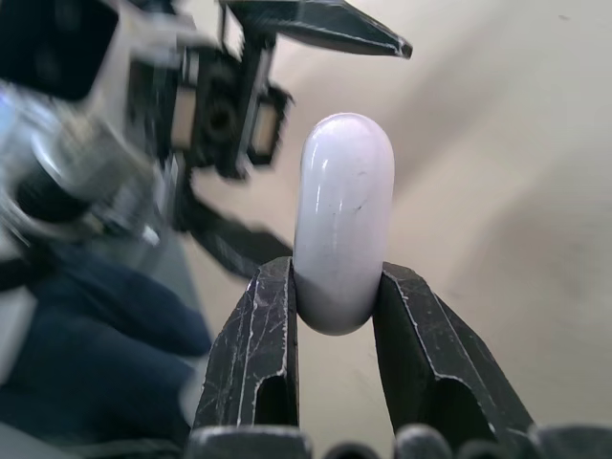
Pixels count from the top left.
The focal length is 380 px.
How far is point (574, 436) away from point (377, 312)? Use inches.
1.7
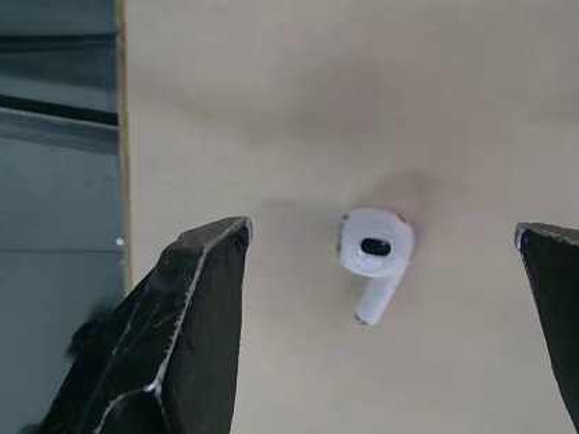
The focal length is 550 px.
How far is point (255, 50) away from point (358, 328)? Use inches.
2.7
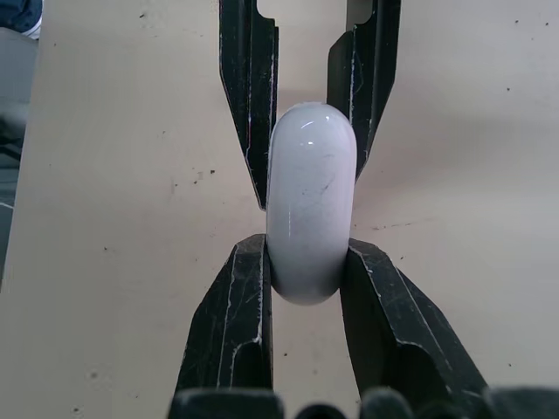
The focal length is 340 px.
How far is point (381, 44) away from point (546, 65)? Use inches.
5.8
